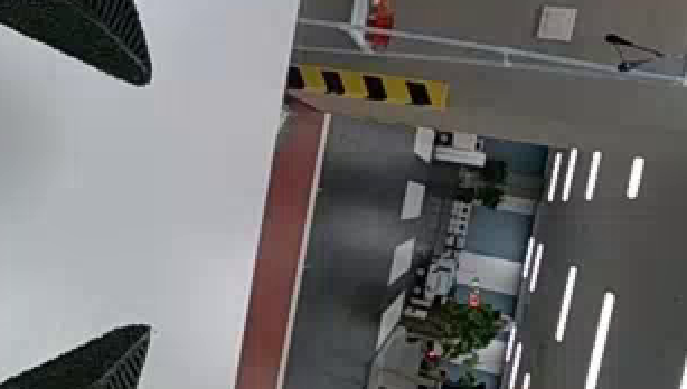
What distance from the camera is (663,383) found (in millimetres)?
3928

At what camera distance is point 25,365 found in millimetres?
264

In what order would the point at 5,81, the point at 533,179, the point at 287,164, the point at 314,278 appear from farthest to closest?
the point at 533,179 → the point at 314,278 → the point at 287,164 → the point at 5,81

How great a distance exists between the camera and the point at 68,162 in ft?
0.882

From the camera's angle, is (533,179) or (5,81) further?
(533,179)

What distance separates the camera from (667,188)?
467.0 centimetres

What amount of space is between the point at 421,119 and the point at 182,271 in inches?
84.94

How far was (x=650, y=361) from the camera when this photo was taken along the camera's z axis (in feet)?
14.074

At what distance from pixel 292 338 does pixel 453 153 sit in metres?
6.426

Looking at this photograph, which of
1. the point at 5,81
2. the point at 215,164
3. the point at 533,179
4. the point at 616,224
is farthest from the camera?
the point at 533,179

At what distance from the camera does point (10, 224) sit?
242 millimetres

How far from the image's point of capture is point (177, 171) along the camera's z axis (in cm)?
36.3

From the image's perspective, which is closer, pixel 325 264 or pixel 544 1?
pixel 544 1

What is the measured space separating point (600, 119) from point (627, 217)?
15.248 feet

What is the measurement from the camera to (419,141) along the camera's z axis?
705.3 cm

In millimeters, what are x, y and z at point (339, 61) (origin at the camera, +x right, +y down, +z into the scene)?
(-20, -571, 2090)

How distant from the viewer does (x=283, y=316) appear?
3069 mm

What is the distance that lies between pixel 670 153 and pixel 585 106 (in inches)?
26.43

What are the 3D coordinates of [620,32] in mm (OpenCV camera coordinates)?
(1028, -602, 1796)

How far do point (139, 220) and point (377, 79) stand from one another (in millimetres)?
1826

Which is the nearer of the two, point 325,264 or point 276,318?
point 276,318

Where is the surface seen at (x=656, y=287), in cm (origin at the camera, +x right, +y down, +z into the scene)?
(292.5, 86.8, 448.0)

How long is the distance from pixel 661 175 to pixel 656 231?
601mm
